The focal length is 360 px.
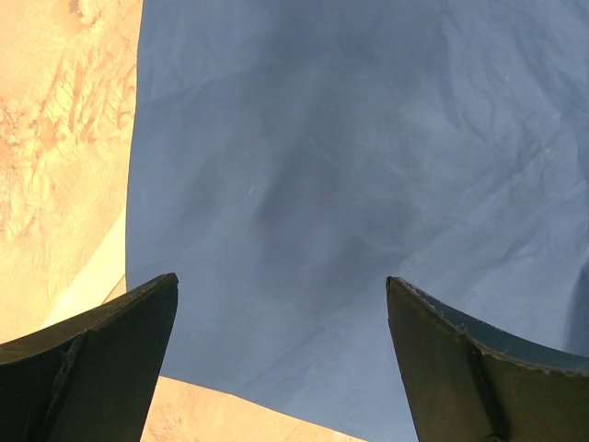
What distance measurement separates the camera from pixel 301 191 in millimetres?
214

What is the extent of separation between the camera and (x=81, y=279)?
246 mm

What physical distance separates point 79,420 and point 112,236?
177mm

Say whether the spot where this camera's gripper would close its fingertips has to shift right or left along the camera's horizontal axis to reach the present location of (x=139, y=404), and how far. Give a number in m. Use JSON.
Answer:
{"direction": "left", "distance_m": 0.042}

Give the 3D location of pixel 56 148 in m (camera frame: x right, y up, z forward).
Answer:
(-0.158, 0.049, 0.230)

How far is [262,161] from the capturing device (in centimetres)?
21.3

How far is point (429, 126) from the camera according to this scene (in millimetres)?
198

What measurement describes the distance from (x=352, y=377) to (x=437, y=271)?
0.089 m

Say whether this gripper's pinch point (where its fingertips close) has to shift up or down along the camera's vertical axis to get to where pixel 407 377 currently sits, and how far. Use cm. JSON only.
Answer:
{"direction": "down", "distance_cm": 2.7}

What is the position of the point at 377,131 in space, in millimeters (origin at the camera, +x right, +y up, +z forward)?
(44, 52, 202)

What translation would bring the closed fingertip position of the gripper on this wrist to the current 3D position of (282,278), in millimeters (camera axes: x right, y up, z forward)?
(-3, -10, 78)

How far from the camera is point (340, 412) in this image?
0.240 meters

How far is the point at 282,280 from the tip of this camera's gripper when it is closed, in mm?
79

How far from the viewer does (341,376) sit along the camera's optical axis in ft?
0.771

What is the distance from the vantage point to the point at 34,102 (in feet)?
0.742

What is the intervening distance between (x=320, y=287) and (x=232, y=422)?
0.397ft

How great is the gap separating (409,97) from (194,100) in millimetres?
124

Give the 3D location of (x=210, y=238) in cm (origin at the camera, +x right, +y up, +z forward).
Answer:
(-5.7, -0.9, 22.7)

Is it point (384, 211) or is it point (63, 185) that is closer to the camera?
point (384, 211)

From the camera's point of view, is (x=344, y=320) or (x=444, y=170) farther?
(x=344, y=320)

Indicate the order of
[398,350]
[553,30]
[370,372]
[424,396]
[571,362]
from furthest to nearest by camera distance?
[370,372] > [553,30] > [398,350] > [424,396] > [571,362]

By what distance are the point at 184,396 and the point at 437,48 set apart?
0.274 meters

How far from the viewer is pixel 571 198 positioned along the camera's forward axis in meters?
0.198

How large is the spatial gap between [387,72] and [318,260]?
0.375 ft

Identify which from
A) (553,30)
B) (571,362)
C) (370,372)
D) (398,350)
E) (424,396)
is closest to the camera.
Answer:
(571,362)

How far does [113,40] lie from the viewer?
213mm

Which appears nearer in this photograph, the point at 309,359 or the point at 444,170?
the point at 444,170
